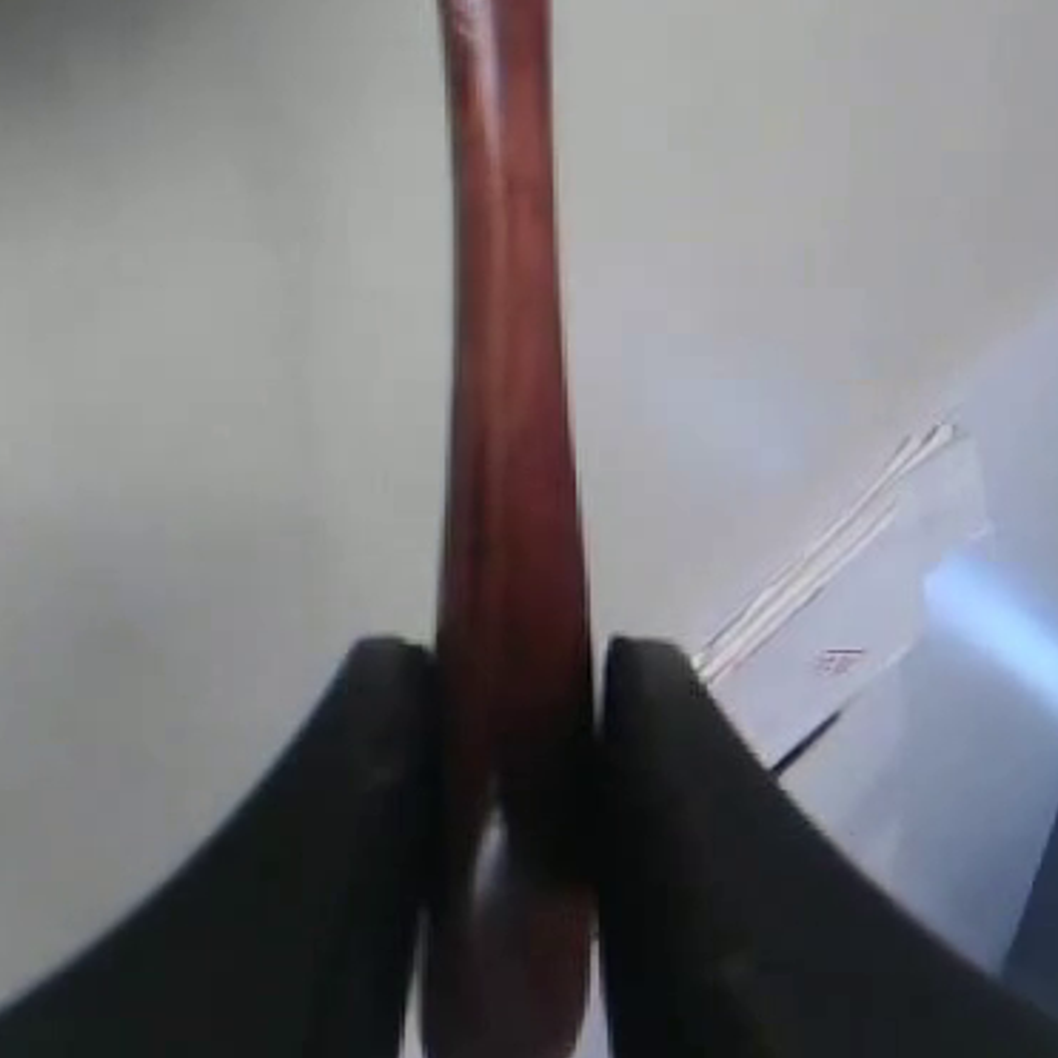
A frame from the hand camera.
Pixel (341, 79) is 0.00 meters above the table.
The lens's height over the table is 0.20 meters.
